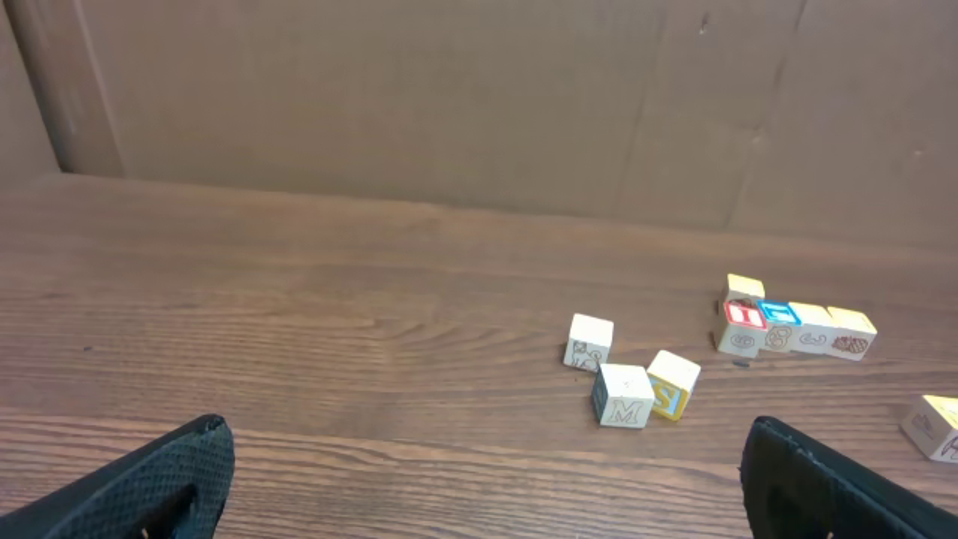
Q1. If we only count the gripper's forward direction, how far is the drawing at pixel x=853, y=345 from the fingertips? [millimeters] Roughly is fine.
A1. approx. 261 mm

Q2. Is the drawing at pixel x=853, y=345 to the gripper's left or to its right?
A2. right

